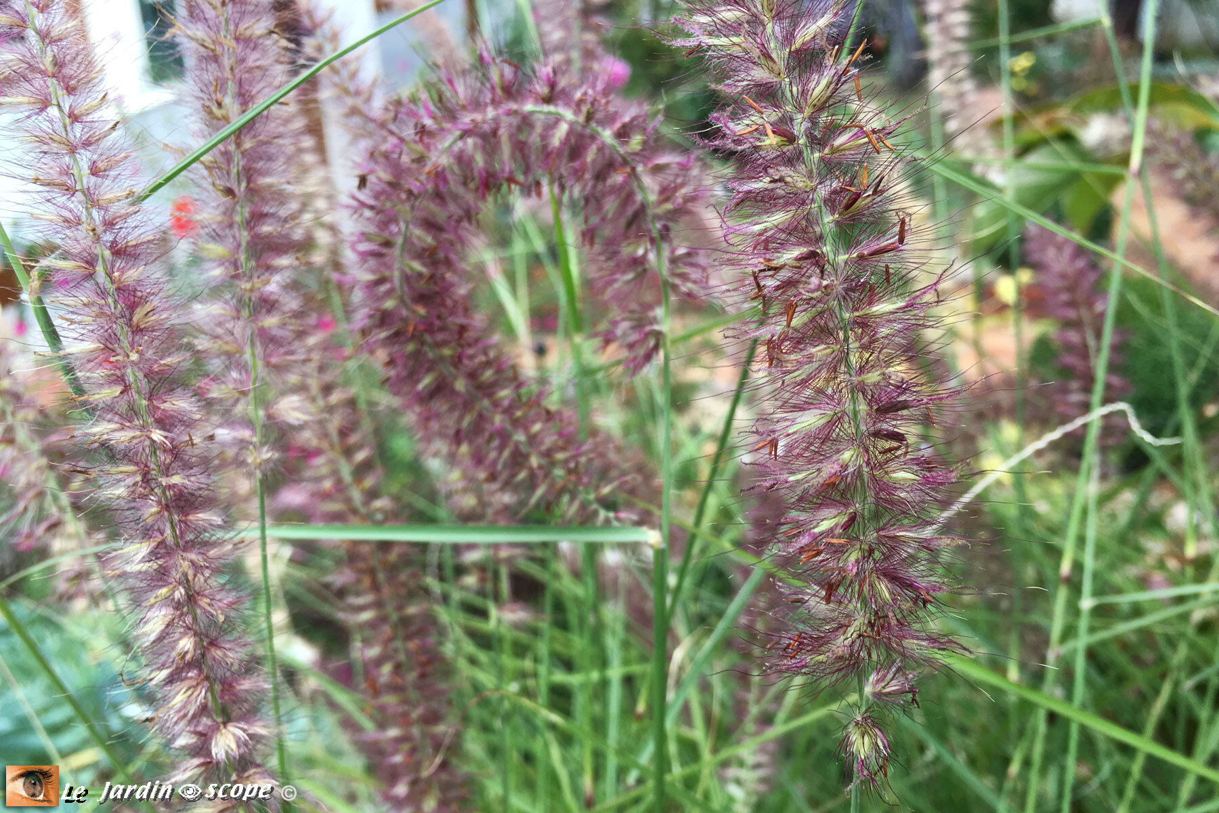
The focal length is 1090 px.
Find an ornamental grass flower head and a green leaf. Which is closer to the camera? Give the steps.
Ornamental grass flower head: pixel (438, 263), depth: about 30.0 cm
Green leaf: pixel (461, 533), depth: about 24.7 cm
Comparison: 24.7 < 30.0
Closer to the camera: green leaf
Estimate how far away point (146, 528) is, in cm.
23.8
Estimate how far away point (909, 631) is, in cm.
22.6
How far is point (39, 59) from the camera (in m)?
0.230
